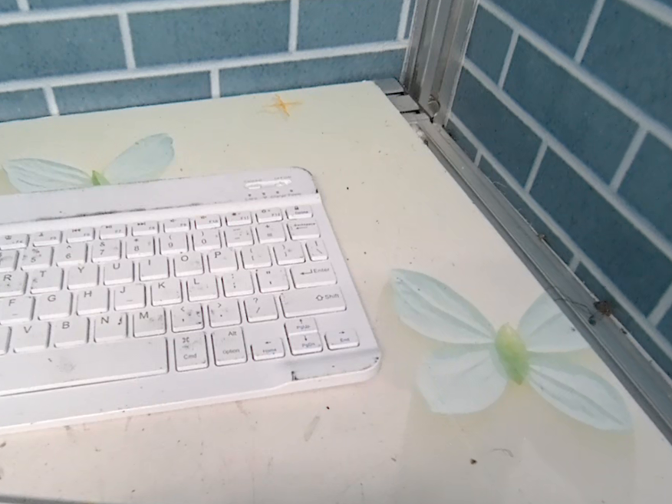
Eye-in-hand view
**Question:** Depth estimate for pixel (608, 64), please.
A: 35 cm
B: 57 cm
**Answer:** A: 35 cm

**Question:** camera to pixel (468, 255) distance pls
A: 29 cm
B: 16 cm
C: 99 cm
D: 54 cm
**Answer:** A: 29 cm

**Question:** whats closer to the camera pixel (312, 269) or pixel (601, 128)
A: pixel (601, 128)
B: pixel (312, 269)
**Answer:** B: pixel (312, 269)

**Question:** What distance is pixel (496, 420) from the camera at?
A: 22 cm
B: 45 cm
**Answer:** A: 22 cm

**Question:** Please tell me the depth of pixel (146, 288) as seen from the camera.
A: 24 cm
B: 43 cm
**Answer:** A: 24 cm

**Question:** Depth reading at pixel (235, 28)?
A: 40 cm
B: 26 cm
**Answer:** A: 40 cm

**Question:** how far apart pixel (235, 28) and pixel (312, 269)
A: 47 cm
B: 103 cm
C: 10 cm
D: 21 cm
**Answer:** D: 21 cm

